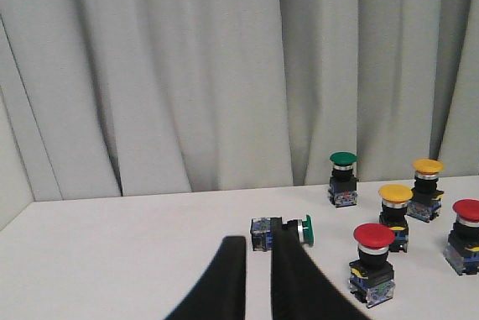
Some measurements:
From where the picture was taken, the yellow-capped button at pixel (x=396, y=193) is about 19 in away.
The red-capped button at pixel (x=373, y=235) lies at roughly 16 in from the camera.
